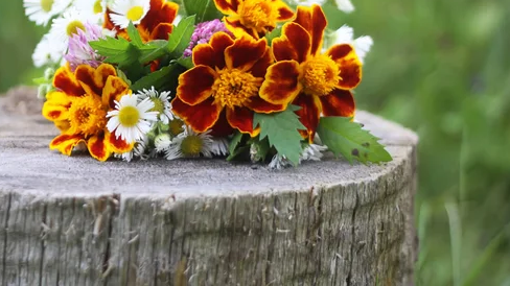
The green leaf at column 351, row 141 appears at a camera distance of 19.7 inches.
Measured from the camera, the orange and red marigold flower at column 311, row 71 is 19.5 inches away.
From where the picture was taken, the bouquet of flowers is about 19.1 inches away.
Looking through the camera, the yellow marigold flower at column 86, row 110 is about 19.6 inches away.
Pixel column 368, row 218 appears at a camera distance of 19.3 inches.
